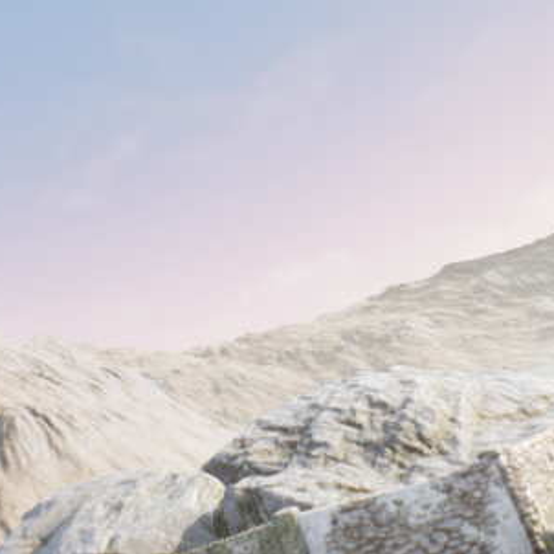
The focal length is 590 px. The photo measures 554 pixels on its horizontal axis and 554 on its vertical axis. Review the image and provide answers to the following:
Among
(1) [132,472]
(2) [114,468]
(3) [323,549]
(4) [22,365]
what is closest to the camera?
(3) [323,549]

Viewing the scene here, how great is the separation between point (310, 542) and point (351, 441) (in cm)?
845

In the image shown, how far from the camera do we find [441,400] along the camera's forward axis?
91.8ft

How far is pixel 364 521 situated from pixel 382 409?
408 inches

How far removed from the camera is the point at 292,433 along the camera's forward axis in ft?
90.8

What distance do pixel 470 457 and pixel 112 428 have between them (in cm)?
4063

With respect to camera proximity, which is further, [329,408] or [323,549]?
[329,408]

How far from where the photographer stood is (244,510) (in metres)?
20.8

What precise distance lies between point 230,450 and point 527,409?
1323 cm

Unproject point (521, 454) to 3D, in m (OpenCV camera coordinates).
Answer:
(6.54, 4.79, 17.50)

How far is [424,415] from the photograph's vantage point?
1010 inches

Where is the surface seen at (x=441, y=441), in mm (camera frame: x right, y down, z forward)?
(6149, 6309, 24376)

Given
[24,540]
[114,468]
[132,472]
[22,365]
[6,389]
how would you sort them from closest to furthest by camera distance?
[24,540] → [132,472] → [114,468] → [6,389] → [22,365]

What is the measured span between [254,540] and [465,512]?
19.0ft

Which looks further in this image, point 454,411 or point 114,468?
point 114,468

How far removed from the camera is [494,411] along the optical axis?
2794 centimetres

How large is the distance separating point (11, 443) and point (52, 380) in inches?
773

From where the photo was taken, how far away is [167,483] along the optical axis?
23643 millimetres

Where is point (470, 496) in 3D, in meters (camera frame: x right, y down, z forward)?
(4.89, 5.68, 16.59)

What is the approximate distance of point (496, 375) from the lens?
33.5 m

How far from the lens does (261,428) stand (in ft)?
96.4

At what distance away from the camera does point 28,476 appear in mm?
43062

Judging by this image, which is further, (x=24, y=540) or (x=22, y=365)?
(x=22, y=365)
